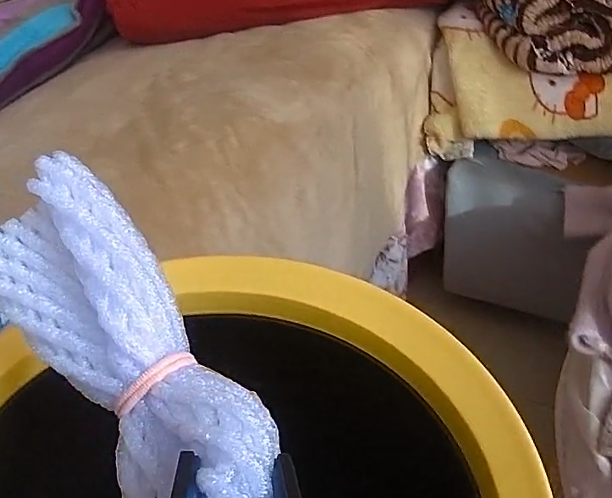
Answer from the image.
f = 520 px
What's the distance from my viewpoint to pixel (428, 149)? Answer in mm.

In this image, the depth of pixel (428, 149) is roughly 726 millimetres.

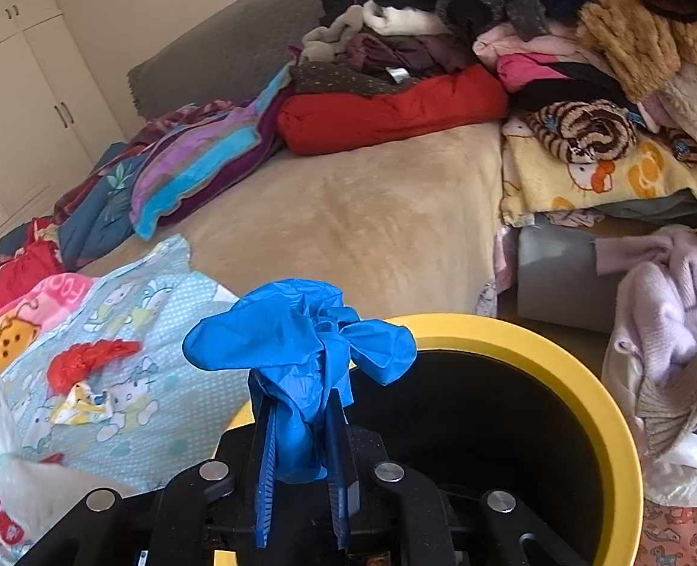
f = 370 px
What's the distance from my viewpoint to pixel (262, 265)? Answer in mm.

In this image, the depth of pixel (262, 265) is roughly 478 millimetres.

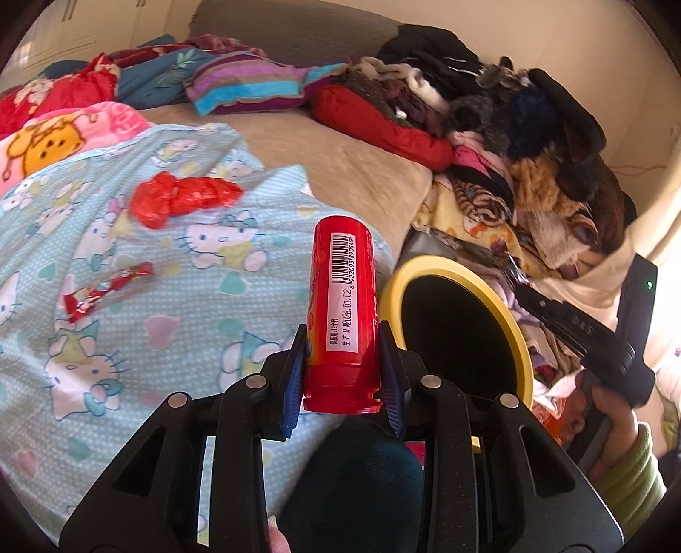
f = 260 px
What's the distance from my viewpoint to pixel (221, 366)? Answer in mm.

In this image, the depth of pixel (221, 366) is roughly 191 millimetres.

